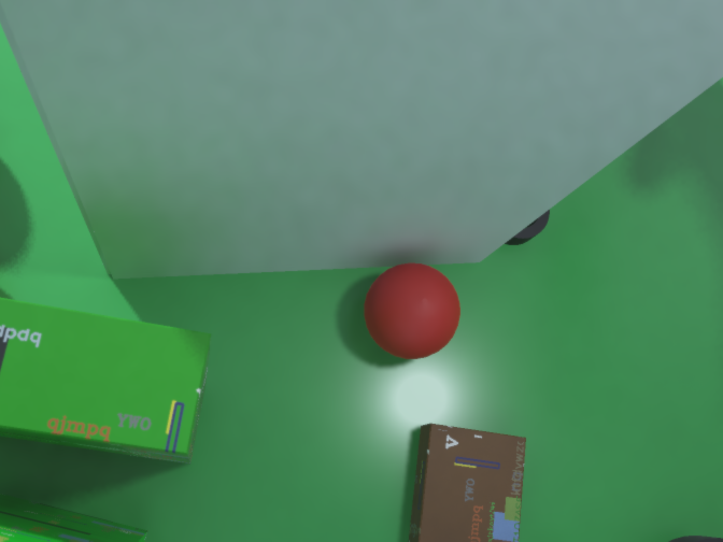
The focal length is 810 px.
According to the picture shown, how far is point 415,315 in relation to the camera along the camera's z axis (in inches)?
20.92

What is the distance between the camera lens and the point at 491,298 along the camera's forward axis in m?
0.615

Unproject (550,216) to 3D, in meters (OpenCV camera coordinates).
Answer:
(0.149, -0.043, 0.641)

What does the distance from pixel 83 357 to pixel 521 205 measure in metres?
0.267

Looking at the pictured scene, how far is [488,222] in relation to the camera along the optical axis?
51.2 cm

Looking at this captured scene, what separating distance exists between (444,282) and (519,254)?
0.105 m

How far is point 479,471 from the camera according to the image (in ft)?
1.815

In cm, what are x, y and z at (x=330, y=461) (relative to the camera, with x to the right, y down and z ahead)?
(-2.1, 13.2, 56.2)

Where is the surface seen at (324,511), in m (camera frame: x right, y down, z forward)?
(-0.025, 0.163, 0.553)

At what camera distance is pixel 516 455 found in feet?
1.841

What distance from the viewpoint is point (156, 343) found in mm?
348

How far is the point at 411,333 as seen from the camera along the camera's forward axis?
0.534 m

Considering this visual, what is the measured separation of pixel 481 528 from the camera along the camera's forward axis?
0.544m

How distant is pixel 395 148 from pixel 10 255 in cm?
31.3

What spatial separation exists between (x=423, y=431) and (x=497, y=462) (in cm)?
5.5

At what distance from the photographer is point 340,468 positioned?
0.562 meters
